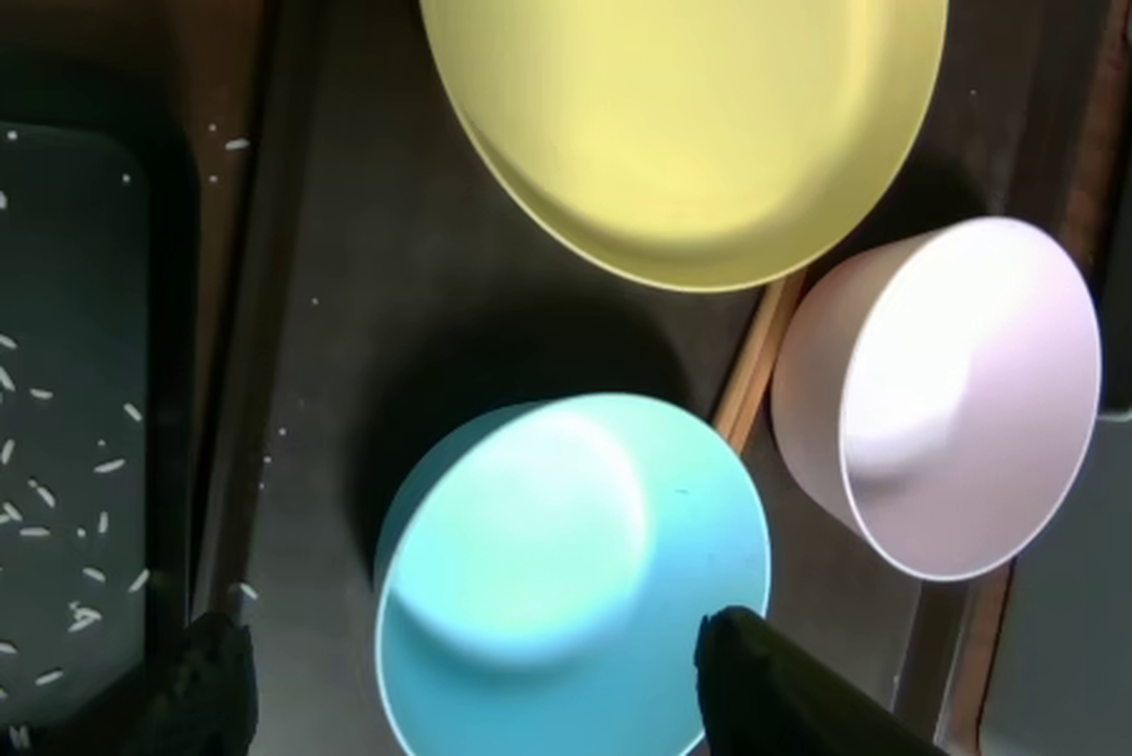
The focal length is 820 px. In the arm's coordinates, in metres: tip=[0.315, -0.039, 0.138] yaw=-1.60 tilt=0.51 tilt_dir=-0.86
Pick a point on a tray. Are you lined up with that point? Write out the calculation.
Tray: pixel (76, 259)
Where the gripper would land: (272, 424)
Offset right in the image ≈ -0.047 m
Offset up in the image ≈ 0.046 m
Image right, in the arm's axes = (cos(yaw), sin(yaw)) = (cos(-1.60), sin(-1.60)) = (-0.029, -1.000)
Image up, in the arm's axes = (-sin(yaw), cos(yaw)) = (1.000, -0.029)
Move = offset right × image right + offset up × image up = -0.047 × (-0.029, -1.000) + 0.046 × (1.000, -0.029) = (0.047, 0.046) m
Goal = tip + move = (0.315, -0.039) + (0.047, 0.046) = (0.362, 0.007) m
Distance to move = √(0.047² + 0.046²) = 0.066 m
Lined up (within 0.02 m)? 0.066 ≥ 0.02, so no
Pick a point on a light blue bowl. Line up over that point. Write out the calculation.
Light blue bowl: pixel (573, 536)
Where the gripper would land: (272, 424)
Offset right in the image ≈ 0.096 m
Offset up in the image ≈ -0.042 m
Image right, in the arm's axes = (cos(yaw), sin(yaw)) = (cos(-1.60), sin(-1.60)) = (-0.029, -1.000)
Image up, in the arm's axes = (-sin(yaw), cos(yaw)) = (1.000, -0.029)
Move = offset right × image right + offset up × image up = 0.096 × (-0.029, -1.000) + (-0.042) × (1.000, -0.029) = (-0.045, -0.095) m
Goal = tip + move = (0.315, -0.039) + (-0.045, -0.095) = (0.270, -0.134) m
Distance to move = √((-0.045)² + (-0.095)²) = 0.105 m
Lined up before the move (within 0.02 m)? 0.105 ≥ 0.02, so no
